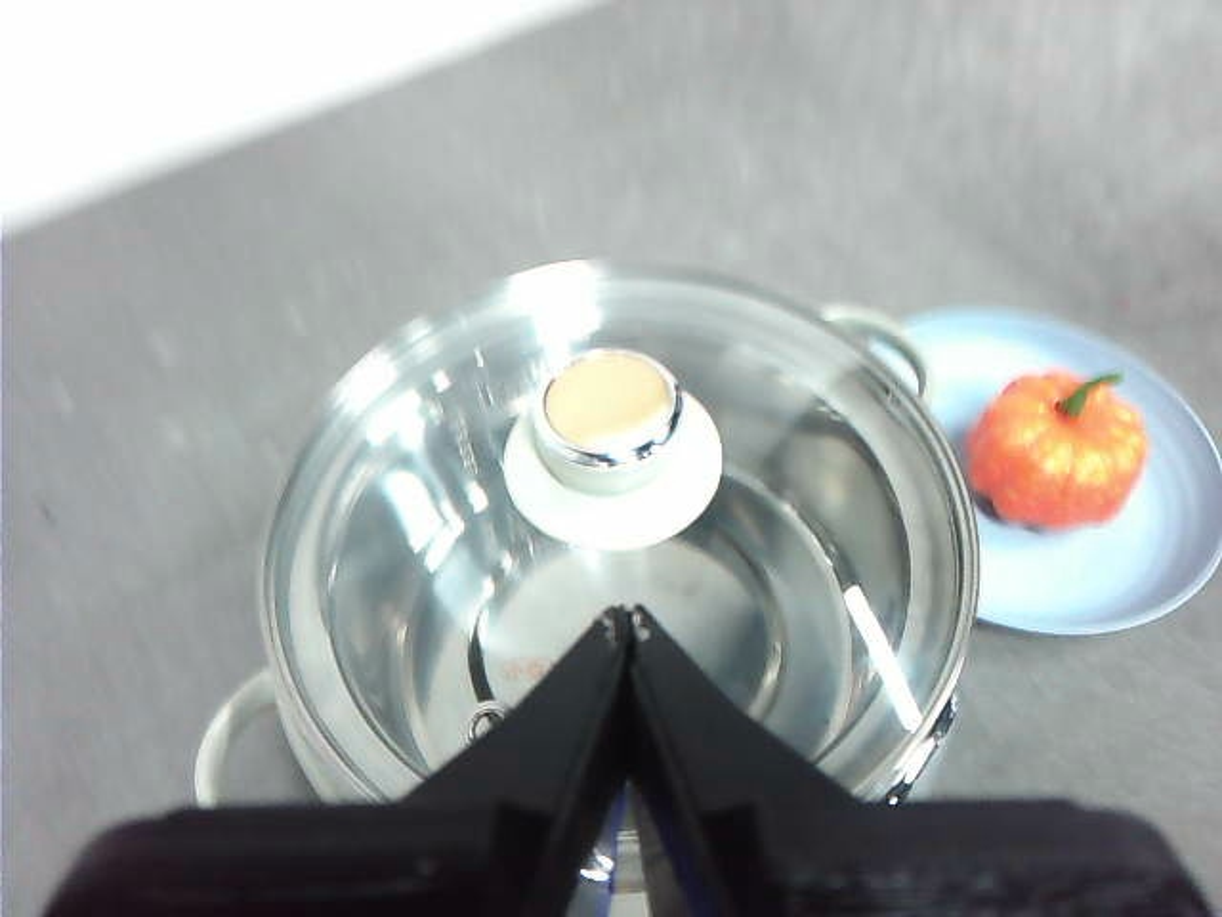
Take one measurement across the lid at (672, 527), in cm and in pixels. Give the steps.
Actual span ≈ 24.1 cm
Endpoints: (272, 532), (971, 524)
Span in the image = √((971 − 272)² + (532 − 524)²) = 699 px
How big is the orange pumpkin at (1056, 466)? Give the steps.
Actual span ≈ 7.9 cm
Endpoints: (1056, 371), (1056, 528)
Span in the image = 528 − 371 = 157 px
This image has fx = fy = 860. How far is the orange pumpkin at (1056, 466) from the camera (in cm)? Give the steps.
Distance = focal length × actual span / span in the image = 860 × 7.9 / 157 = 43.3 cm
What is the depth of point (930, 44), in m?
0.733
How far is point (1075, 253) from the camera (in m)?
0.575
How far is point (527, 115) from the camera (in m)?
0.695
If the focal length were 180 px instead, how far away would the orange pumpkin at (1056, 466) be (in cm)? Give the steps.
Distance = focal length × actual span / span in the image = 180 × 7.9 / 157 = 9.1 cm
